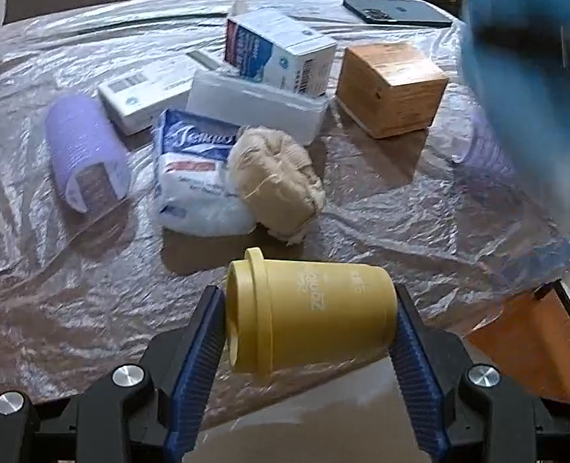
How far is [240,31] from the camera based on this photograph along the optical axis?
0.284 m

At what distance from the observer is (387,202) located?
0.823 feet

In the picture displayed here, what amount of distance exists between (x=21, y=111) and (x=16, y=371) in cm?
20.2

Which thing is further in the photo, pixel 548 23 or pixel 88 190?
pixel 88 190

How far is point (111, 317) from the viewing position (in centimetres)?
18.0

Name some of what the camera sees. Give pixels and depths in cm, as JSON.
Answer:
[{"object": "yellow lidded cup", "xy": [311, 319], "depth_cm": 10.2}, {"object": "purple roll", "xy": [86, 153], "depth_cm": 19.8}, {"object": "white-blue packet", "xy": [193, 173], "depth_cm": 20.3}, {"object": "brown box", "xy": [391, 89], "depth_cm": 25.3}, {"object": "beige crumpled wad", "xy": [277, 180], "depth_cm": 19.0}, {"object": "milk carton", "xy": [277, 49], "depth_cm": 26.8}]

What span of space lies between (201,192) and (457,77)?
308mm

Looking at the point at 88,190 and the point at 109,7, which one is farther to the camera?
the point at 109,7

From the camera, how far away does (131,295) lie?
0.189 meters

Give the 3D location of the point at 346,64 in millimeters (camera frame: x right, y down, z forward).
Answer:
(45, -122, 282)

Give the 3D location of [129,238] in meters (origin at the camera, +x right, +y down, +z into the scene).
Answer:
(-0.083, 0.005, 0.209)

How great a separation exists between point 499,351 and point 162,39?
118.9 centimetres

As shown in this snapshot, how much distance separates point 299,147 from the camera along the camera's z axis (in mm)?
224

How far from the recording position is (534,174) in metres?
0.141

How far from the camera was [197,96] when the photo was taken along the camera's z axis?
234mm

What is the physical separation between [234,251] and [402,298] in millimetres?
121

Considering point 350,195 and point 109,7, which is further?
point 109,7

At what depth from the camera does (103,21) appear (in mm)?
357
